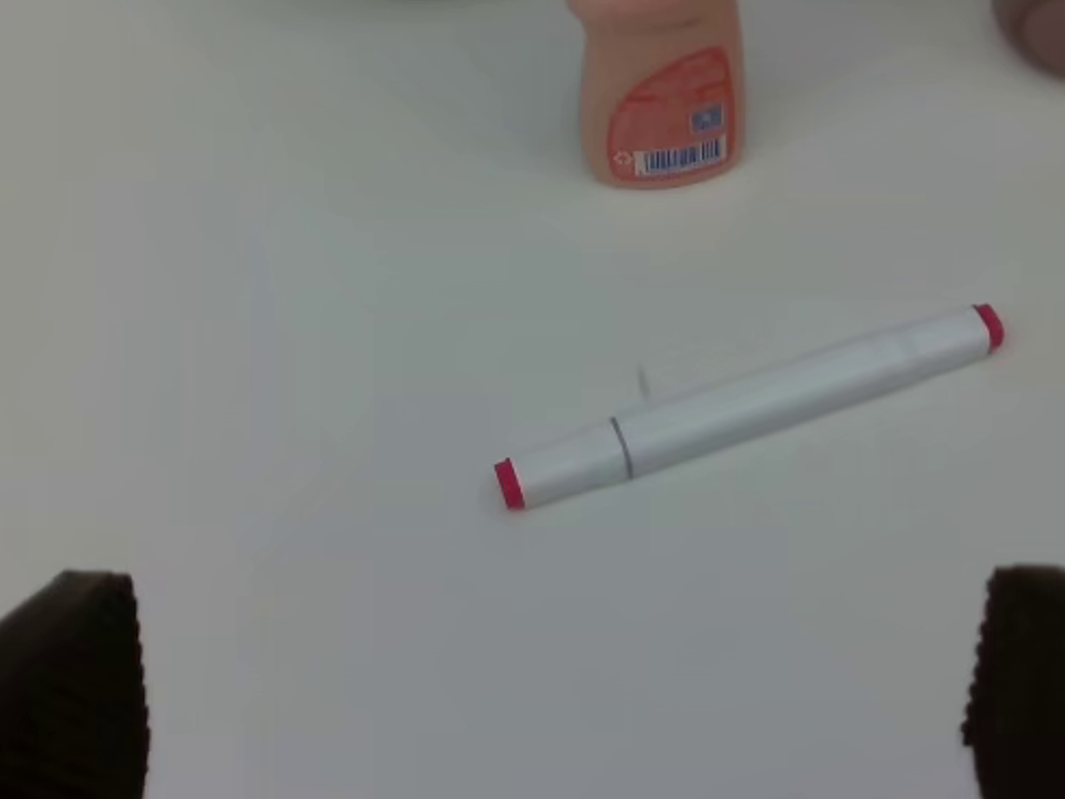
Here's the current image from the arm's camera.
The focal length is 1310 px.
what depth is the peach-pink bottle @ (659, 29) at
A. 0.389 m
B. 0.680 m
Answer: A.
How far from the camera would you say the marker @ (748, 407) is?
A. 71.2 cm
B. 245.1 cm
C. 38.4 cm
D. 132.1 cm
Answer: C.
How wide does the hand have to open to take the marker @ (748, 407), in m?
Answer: 0.017 m.
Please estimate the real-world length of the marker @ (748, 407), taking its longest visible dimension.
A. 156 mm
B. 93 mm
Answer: A.
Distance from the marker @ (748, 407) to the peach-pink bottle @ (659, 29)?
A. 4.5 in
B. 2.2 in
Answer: A.
